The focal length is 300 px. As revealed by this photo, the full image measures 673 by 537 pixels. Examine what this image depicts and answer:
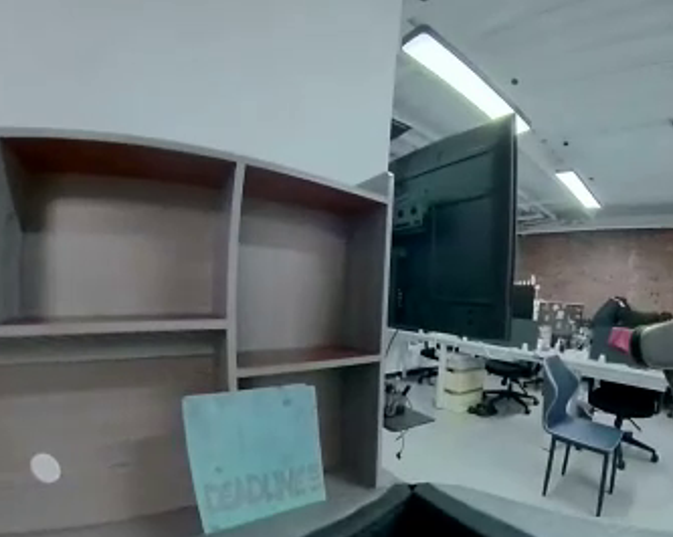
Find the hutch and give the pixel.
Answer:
(102, 249)

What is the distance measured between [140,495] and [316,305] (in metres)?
0.476

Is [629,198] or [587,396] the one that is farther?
[629,198]

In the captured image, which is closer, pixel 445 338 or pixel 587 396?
pixel 587 396

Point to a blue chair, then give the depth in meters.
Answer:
[583, 426], 1.235 meters

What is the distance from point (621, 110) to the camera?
1.955 m

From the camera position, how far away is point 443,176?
1.046m

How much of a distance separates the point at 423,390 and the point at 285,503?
364.1 centimetres

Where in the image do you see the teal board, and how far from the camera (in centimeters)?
(255,459), 34.7 centimeters

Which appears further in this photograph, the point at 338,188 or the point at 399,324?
the point at 399,324

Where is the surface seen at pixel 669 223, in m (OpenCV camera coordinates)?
(4.869, -1.022, 3.026)

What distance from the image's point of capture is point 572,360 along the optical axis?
1.682 m

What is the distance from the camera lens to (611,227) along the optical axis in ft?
12.231

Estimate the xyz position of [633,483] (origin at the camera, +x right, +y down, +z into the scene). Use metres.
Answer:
(1.902, 1.333, 1.063)

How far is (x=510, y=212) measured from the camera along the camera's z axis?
0.813 metres

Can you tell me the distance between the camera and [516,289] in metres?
2.295

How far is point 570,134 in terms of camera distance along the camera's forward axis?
8.503 ft

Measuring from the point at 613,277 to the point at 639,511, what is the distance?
4149mm

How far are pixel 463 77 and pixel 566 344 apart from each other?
2114mm

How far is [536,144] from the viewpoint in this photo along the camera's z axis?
290.6cm
